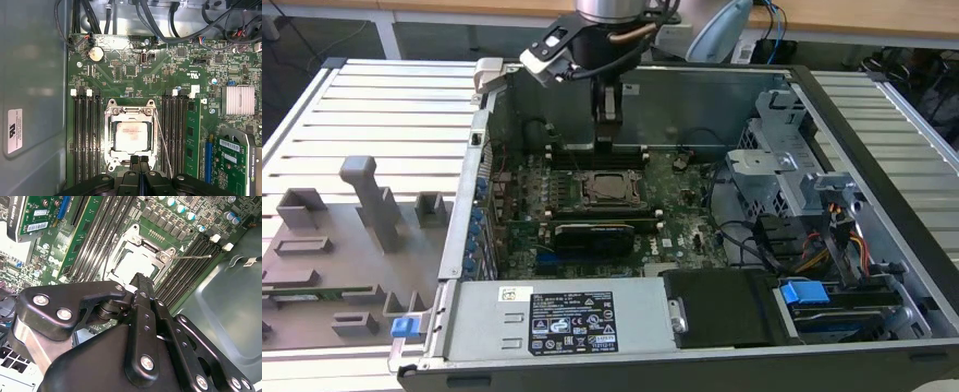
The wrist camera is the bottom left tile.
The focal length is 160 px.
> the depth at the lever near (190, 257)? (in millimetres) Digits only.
210
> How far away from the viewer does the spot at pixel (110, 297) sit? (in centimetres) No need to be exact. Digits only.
10
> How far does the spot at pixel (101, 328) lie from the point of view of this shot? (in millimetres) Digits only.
285
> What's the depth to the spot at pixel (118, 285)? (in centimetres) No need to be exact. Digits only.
12
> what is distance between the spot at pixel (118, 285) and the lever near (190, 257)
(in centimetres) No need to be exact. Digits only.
13
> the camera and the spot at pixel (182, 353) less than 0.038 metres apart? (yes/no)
No.
